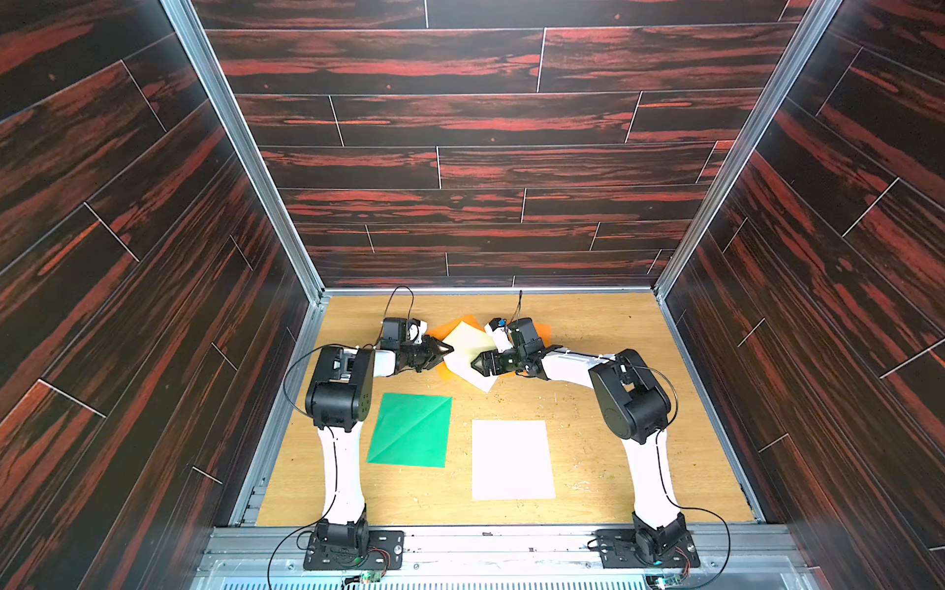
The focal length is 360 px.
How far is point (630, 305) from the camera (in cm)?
120.0
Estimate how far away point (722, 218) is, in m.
0.971
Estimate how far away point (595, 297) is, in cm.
123.3
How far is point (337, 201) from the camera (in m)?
0.991
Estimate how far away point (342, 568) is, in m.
0.731
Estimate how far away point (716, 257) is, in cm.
98.1
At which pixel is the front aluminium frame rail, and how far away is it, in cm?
(551, 557), 73.9 cm
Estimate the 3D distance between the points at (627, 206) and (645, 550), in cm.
82.4
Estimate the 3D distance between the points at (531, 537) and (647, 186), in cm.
91.2
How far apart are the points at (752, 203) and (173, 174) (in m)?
1.244
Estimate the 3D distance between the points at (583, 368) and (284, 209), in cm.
91.2
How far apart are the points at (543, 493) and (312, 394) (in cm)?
55.7
